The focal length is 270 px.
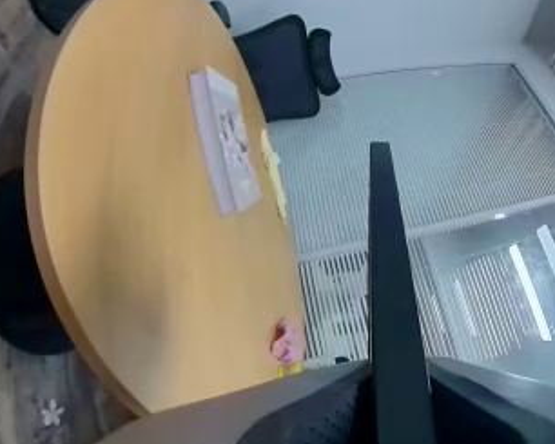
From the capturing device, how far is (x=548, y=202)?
2.506ft

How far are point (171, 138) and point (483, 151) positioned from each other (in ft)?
4.009

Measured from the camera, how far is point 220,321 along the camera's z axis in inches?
13.89

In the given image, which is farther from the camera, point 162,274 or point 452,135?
point 452,135

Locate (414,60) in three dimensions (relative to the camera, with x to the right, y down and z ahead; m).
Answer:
(0.758, -1.021, 1.391)

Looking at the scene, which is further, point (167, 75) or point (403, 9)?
point (403, 9)

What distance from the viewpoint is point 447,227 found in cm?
99.1

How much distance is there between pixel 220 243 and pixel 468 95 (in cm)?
141.4

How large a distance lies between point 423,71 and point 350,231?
3.376 feet

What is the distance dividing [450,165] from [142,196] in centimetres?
118.3

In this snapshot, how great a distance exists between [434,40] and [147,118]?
1.778 metres

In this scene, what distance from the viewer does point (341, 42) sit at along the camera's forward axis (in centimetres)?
143.1

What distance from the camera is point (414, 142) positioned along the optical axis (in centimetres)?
117.6

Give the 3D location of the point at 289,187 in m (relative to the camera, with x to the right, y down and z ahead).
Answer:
(0.057, -0.178, 1.458)

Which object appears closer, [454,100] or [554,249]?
[554,249]

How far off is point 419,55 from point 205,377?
1.888 meters

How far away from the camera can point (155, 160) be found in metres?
0.373

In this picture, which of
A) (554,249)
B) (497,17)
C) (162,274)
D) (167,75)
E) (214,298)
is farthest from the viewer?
(497,17)

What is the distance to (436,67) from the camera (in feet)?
4.117

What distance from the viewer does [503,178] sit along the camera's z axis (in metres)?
0.894

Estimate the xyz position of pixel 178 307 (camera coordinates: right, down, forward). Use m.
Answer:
(-0.109, 0.088, 0.305)

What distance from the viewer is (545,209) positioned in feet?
2.521

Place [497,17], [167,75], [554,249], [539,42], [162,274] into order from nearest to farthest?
[162,274]
[167,75]
[554,249]
[539,42]
[497,17]
